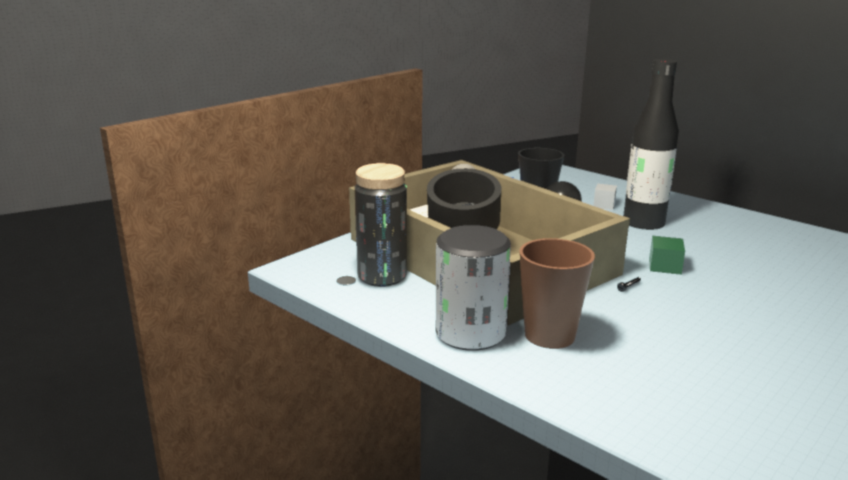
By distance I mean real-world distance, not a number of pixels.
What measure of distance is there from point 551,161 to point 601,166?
0.383 meters

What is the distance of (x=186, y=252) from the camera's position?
1.198 meters

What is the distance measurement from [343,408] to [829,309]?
3.414 feet

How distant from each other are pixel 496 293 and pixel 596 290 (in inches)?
7.78

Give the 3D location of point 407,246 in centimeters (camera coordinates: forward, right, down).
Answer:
(90.2, -2.0, 0.8)

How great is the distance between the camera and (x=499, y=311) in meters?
0.734

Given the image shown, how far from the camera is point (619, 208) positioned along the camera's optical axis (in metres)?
1.121

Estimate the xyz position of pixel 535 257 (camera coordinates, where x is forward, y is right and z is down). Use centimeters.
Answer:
(76.6, 11.6, 1.8)

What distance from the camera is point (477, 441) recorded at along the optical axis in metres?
2.065

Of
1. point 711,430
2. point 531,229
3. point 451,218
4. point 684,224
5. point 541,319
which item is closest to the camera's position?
point 711,430

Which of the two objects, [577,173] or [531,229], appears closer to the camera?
[531,229]

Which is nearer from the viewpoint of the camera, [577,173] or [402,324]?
[402,324]

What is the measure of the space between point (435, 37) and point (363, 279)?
146.84 inches

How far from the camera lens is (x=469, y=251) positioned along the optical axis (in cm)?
70.0

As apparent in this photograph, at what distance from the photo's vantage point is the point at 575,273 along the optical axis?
27.75 inches

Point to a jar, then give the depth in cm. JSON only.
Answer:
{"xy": [381, 224], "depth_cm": 83.5}

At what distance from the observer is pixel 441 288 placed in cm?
73.1

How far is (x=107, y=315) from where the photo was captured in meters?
2.715
